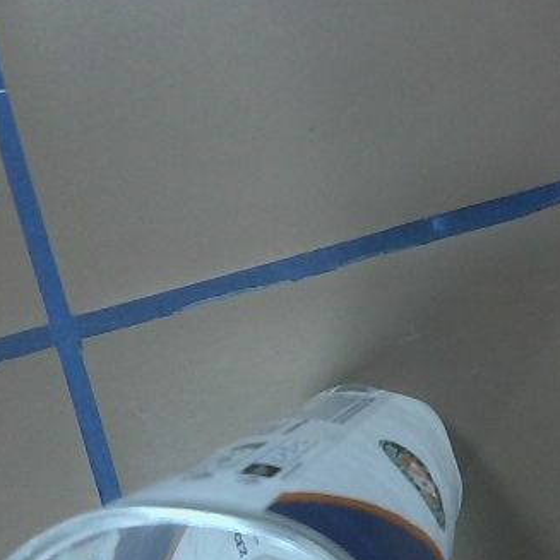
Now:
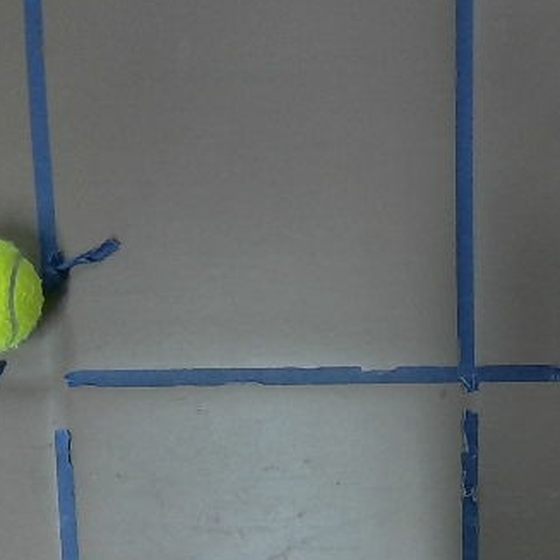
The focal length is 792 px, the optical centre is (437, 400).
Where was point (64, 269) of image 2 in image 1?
out of view
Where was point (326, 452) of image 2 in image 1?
out of view
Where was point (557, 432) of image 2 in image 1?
out of view
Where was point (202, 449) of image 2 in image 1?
out of view
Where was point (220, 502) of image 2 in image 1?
out of view
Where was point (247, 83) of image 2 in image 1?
out of view
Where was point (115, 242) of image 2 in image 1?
out of view
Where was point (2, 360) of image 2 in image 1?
out of view
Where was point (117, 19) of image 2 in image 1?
out of view
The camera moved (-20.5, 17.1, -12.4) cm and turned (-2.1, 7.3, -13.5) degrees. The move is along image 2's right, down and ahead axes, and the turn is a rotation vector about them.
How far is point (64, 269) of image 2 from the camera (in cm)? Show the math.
Same point in image 1: out of view, so can't triangulate
Depth by eye ≈ 45.6 cm
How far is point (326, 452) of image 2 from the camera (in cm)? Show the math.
Same point in image 1: out of view, so can't triangulate
Depth by eye ≈ 47.4 cm
